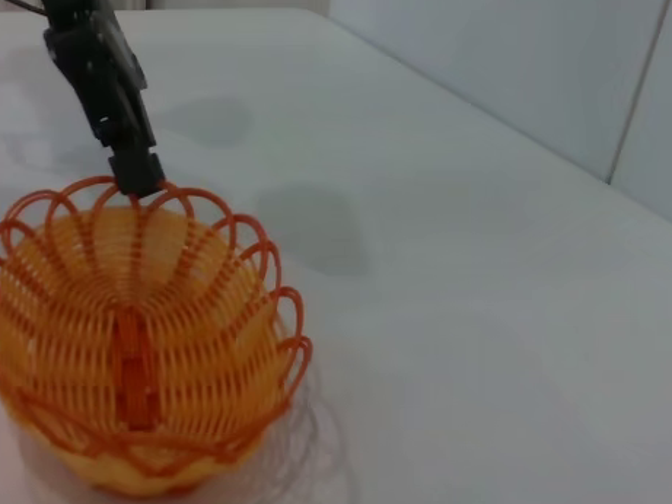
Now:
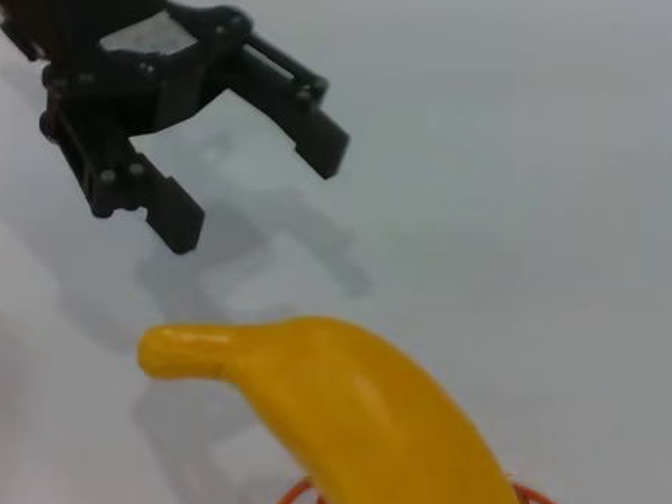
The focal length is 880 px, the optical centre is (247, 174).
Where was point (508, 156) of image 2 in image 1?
[181, 108]
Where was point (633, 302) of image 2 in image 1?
[273, 166]
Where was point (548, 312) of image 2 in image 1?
[216, 175]
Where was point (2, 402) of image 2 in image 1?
out of view
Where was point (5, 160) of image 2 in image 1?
out of view
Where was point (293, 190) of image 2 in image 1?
[16, 131]
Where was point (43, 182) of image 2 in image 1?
out of view
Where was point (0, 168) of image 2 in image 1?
out of view
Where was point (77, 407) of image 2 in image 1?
out of view
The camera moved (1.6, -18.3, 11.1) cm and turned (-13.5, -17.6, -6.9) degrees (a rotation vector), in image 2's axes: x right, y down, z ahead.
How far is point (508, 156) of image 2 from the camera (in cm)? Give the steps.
In image 1: (181, 108)
Lens distortion: small
With the camera's turn undone = (181, 108) rotated by (13.5, 17.6, 6.9) degrees = (482, -105)
Shift in y = -105 - 156 = -261 px
Pixels from centre = -105 - 174 = -279 px
Depth = (focal length * move down - pixels from centre * move ahead) / shift = (880 * (-18.3) - (-279) * 11.1) / (-261) = (-16104 - (-3096.9)) / (-261) = -13007.1 / (-261) = 49.8 cm
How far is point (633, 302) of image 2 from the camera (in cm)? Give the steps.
In image 1: (273, 166)
Lens distortion: small
With the camera's turn undone = (273, 166) rotated by (13.5, 17.6, 6.9) degrees = (575, -33)
Shift in y = -33 - 302 = -335 px
Pixels from centre = -33 - 174 = -207 px
Depth = (focal length * move down - pixels from centre * move ahead) / shift = (880 * (-18.3) - (-207) * 11.1) / (-335) = (-16104 - (-2297.7)) / (-335) = -13806.3 / (-335) = 41.2 cm
